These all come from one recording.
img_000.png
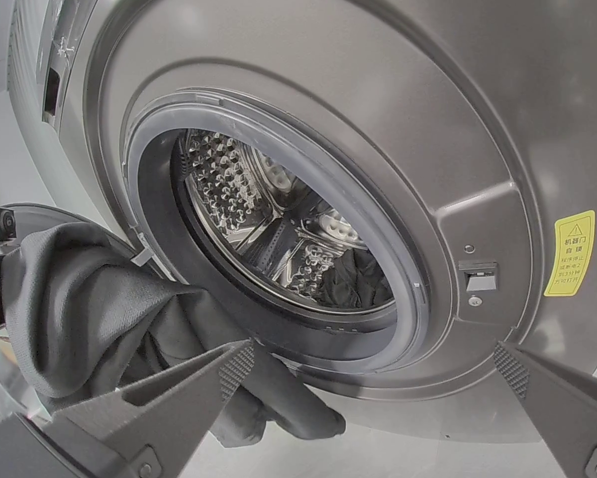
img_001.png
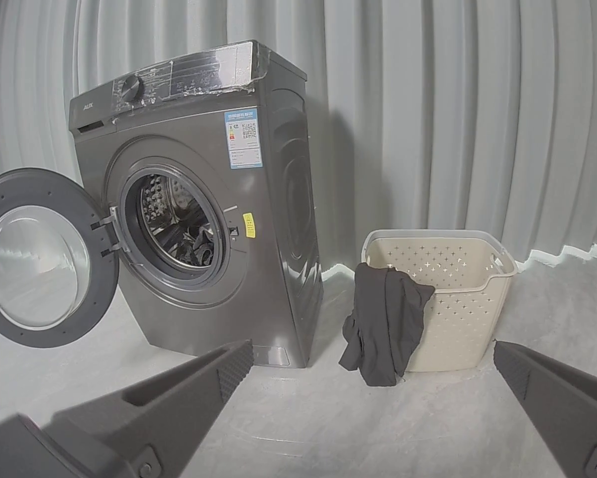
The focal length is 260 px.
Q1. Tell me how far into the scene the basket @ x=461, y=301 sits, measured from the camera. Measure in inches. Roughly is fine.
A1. 21

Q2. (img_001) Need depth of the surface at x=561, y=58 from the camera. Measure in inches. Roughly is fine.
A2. 22

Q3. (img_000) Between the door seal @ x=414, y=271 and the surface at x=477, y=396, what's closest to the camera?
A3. door seal @ x=414, y=271

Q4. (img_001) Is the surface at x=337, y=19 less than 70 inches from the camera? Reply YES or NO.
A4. YES

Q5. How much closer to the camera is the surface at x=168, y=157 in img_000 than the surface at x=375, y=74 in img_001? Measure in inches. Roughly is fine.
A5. 23

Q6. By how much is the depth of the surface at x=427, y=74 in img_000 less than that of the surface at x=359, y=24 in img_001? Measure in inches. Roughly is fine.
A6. 26

